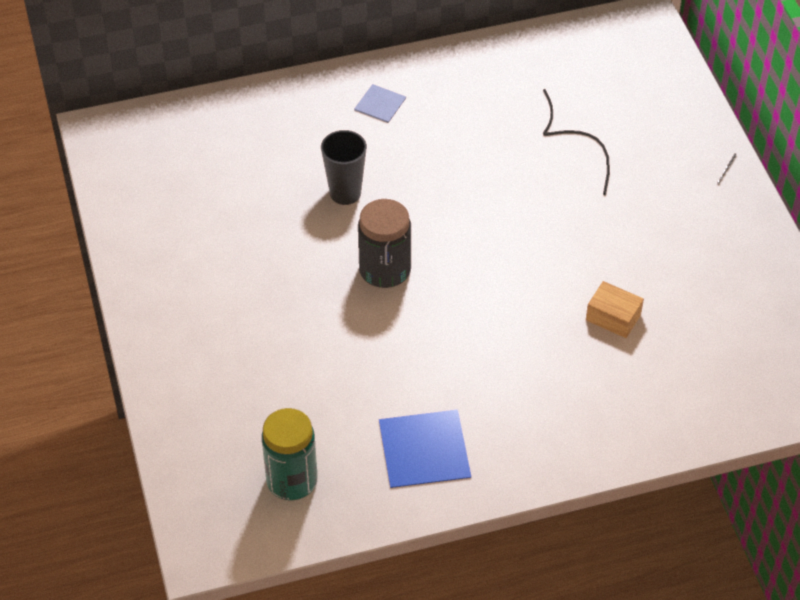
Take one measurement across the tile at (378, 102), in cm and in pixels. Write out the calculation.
Actual span ≈ 6.0 cm
Endpoints: (363, 96), (397, 109)
Apparent span = √((397 − 363)² + (109 − 96)²) = 36 px
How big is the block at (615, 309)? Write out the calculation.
Actual span ≈ 7.0 cm
Endpoints: (591, 298), (637, 319)
Apparent span = √((637 − 591)² + (319 − 298)²) = 51 px
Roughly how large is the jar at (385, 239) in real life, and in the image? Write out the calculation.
Actual span ≈ 12.9 cm
Endpoints: (385, 199), (385, 287)
Apparent span = 287 − 199 = 88 px
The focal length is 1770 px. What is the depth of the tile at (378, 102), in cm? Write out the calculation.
Depth = focal length × actual span / apparent span = 1770 × 6.0 / 36 = 295.0 cm
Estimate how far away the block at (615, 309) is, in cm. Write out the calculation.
Depth = focal length × actual span / apparent span = 1770 × 7.0 / 51 = 242.9 cm
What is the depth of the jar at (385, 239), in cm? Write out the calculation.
Depth = focal length × actual span / apparent span = 1770 × 12.9 / 88 = 259.5 cm
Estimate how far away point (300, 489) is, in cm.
227.9
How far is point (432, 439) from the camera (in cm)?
235.7
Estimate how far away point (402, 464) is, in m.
2.332
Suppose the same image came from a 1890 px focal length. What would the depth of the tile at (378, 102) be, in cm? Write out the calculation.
Depth = focal length × actual span / apparent span = 1890 × 6.0 / 36 = 315.0 cm
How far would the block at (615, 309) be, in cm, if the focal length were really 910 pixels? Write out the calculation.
Depth = focal length × actual span / apparent span = 910 × 7.0 / 51 = 124.9 cm
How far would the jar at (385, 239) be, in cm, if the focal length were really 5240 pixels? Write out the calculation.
Depth = focal length × actual span / apparent span = 5240 × 12.9 / 88 = 768.1 cm
